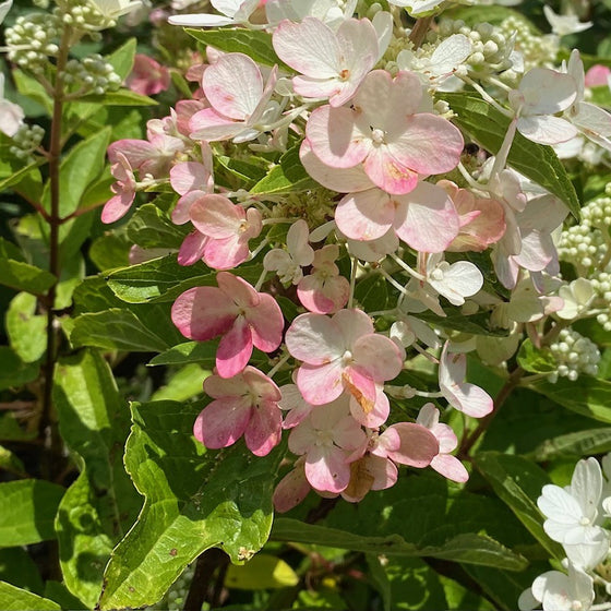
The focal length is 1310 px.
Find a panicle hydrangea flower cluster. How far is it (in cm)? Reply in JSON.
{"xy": [386, 154], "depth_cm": 31.5}
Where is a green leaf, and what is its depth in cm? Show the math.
Pixel: (408, 526)
Endpoints: (275, 519), (524, 559)
Apparent span = sqrt((524 - 275)^2 + (559 - 519)^2) = 252 px
Actual span ≈ 7.7 cm
Depth = focal length * actual span / apparent span = 1310 * 7.7 / 252 = 40.0 cm
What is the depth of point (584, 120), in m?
0.345
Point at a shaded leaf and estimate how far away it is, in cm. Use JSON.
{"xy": [603, 403], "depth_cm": 40.8}
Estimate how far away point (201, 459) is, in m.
0.350
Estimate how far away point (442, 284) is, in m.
0.328
